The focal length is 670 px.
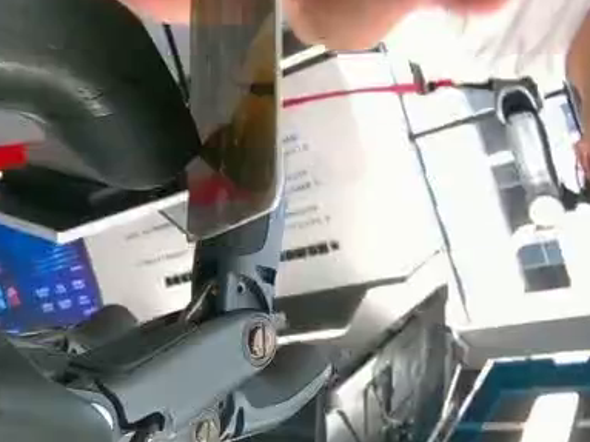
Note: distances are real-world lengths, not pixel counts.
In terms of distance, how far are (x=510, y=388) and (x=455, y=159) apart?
2.394 m

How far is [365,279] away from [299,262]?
63.0 cm

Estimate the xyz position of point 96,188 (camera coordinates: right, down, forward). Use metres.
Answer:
(-0.337, -0.055, 1.093)

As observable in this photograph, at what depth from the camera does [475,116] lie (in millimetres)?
5895

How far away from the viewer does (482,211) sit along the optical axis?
5880 mm

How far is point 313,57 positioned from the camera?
5737mm

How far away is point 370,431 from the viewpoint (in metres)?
3.000

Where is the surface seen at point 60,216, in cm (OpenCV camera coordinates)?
(-36.9, -0.7, 101.0)

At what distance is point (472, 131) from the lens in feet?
19.317

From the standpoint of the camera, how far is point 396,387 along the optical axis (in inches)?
126.41

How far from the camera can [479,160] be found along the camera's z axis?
587.1cm

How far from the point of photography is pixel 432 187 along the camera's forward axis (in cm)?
607.3

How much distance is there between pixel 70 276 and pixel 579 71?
7.318m

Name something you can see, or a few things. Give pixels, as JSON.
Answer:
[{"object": "card", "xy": [233, 30]}]
